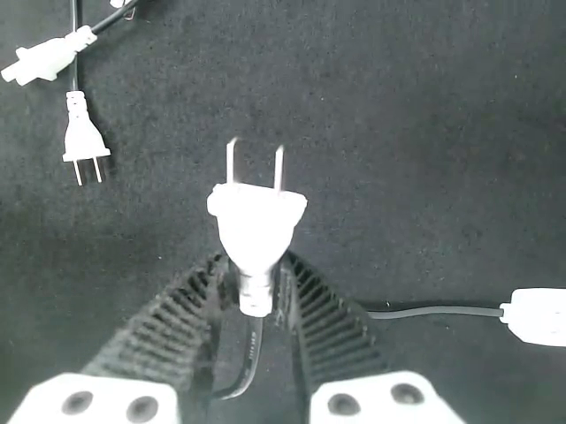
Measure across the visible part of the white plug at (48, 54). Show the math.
Real span: about 2.0 cm
Endpoints: (44, 42), (56, 76)
Apparent span = sqrt((56 - 44)^2 + (76 - 42)^2) = 36 px
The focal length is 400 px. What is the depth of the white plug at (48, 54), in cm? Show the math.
Depth = focal length * real span / apparent span = 400 * 2.0 / 36 = 22.2 cm
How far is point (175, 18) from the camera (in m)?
0.220
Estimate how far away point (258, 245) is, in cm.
11.0
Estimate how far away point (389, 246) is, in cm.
23.9
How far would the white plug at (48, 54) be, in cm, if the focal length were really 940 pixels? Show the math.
Depth = focal length * real span / apparent span = 940 * 2.0 / 36 = 52.2 cm
